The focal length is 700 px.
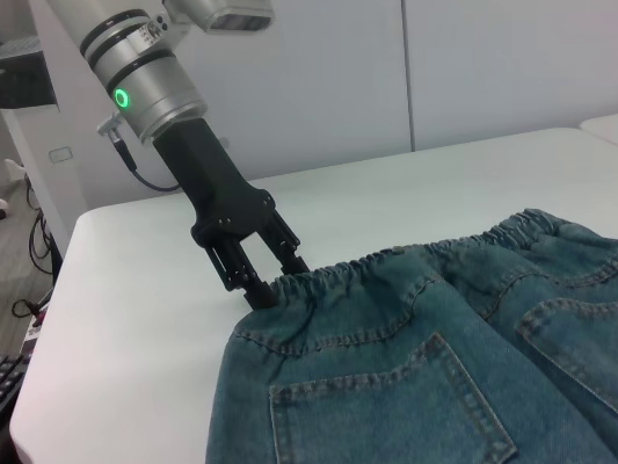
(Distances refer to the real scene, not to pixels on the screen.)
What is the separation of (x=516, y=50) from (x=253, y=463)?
0.59 m

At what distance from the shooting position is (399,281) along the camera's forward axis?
0.46 metres

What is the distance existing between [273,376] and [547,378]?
156 mm

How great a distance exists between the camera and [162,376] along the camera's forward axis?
459mm

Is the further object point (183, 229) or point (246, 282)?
point (183, 229)

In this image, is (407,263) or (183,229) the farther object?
(183,229)

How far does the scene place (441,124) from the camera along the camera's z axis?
807mm

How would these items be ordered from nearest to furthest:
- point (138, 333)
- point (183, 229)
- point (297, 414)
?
point (297, 414) → point (138, 333) → point (183, 229)

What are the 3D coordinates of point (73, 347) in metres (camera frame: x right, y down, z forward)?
(-0.167, 0.082, 0.509)

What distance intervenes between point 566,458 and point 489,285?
15.0 centimetres

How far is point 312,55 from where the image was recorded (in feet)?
2.46

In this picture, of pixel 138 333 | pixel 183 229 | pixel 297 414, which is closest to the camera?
pixel 297 414

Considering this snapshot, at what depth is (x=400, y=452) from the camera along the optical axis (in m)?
0.35

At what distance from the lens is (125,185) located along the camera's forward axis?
2.602ft

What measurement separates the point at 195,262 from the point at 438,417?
308 millimetres

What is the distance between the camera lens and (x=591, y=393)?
1.183 feet

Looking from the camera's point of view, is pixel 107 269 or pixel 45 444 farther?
pixel 107 269

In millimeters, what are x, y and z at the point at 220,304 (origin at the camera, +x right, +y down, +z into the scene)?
(-67, 55, 536)

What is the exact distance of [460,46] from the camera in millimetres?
770

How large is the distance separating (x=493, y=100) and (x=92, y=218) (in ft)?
1.53

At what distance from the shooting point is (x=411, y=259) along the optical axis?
46.6 centimetres

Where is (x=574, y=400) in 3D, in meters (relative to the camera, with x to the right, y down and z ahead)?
(0.134, 0.085, 0.358)

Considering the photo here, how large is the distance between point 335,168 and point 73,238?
290mm
